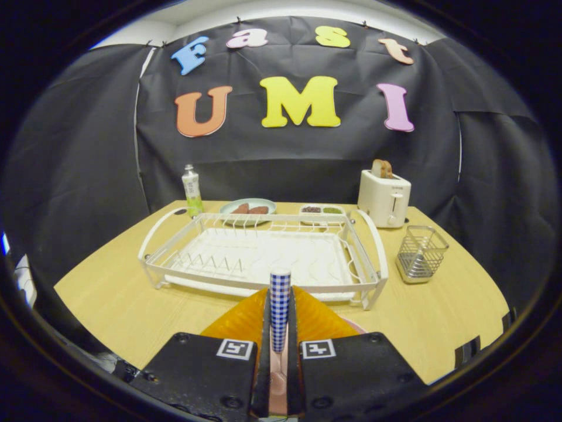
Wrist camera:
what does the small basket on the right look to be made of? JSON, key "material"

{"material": "metal wire"}

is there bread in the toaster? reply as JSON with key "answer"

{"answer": "yes"}

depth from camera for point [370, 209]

Looks like 551 mm.

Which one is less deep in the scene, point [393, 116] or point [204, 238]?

The closer one is point [204, 238].

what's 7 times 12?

It's 84

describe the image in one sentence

A fisheye view from a gripper holding a utensil with a checkered handle, facing a light wood table with a white rack, a toaster, a bottle and a wire basket, with colorful letters on a black curtain behind.

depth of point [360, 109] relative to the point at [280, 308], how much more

It's 565 mm farther away.

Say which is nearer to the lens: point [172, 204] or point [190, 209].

Point [190, 209] is nearer the lens.

